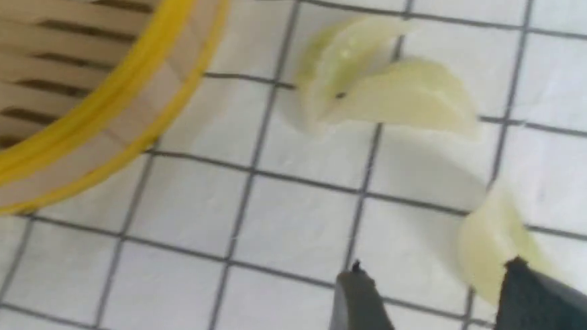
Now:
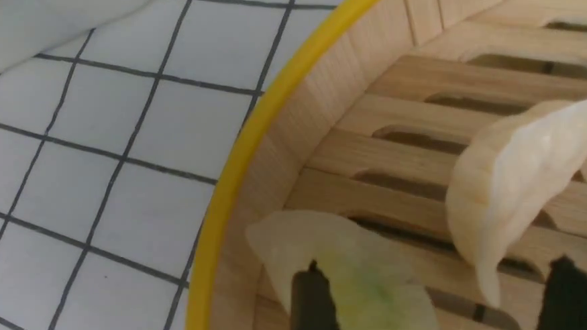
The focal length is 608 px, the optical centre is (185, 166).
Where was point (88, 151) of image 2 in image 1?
out of view
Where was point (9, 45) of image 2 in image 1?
out of view
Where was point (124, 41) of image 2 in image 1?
out of view
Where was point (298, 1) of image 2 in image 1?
out of view
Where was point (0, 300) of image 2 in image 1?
out of view
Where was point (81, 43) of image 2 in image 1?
out of view
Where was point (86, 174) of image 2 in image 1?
out of view
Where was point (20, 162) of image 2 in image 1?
out of view
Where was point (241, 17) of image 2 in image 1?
out of view
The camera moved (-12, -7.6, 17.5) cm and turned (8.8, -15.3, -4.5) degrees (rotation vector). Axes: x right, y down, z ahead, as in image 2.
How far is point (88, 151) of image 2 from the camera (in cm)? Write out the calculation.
Same point in image 1: out of view, so can't triangulate
Estimated depth ~ 26.8 cm
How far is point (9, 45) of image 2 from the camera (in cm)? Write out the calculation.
Same point in image 1: out of view, so can't triangulate
Estimated depth ~ 29.2 cm
